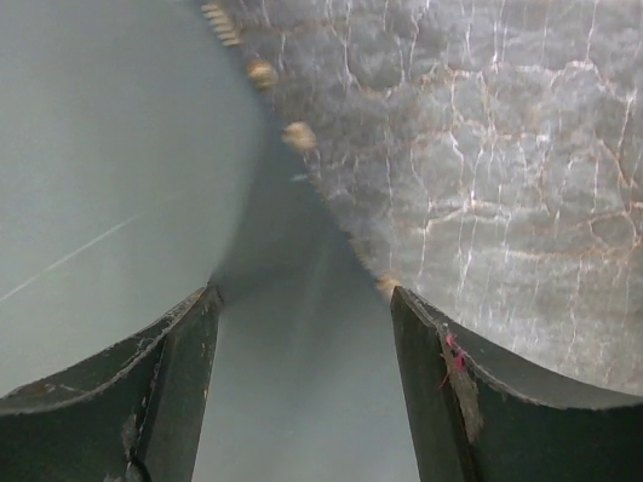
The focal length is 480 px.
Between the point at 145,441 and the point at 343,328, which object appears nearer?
the point at 145,441

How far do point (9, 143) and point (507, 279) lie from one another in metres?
0.209

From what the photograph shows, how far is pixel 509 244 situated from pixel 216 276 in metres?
0.129

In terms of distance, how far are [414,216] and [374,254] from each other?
24 millimetres

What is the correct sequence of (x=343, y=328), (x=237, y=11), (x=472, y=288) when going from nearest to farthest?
(x=237, y=11) < (x=343, y=328) < (x=472, y=288)

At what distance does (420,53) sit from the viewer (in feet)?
0.589

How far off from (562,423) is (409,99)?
0.153 m

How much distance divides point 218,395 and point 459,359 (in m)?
0.122

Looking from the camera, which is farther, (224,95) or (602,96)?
(602,96)

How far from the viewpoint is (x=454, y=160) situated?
196mm

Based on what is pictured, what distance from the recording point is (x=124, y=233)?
16.9cm

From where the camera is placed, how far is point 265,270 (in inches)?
7.23

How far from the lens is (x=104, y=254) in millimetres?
169

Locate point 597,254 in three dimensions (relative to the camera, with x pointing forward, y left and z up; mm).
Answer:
(221, -128, -6)

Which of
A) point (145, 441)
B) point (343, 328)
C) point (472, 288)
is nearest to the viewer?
point (145, 441)

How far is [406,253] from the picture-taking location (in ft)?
0.680

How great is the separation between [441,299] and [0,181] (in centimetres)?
18.2

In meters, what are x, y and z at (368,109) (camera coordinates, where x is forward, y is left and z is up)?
(0.184, -0.018, 0.051)

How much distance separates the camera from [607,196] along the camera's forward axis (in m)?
0.212

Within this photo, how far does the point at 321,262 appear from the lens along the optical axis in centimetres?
19.2

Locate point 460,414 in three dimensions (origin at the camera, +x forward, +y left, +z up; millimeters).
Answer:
(86, -25, -31)

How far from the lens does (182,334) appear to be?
0.107 metres

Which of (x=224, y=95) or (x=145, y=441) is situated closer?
(x=145, y=441)
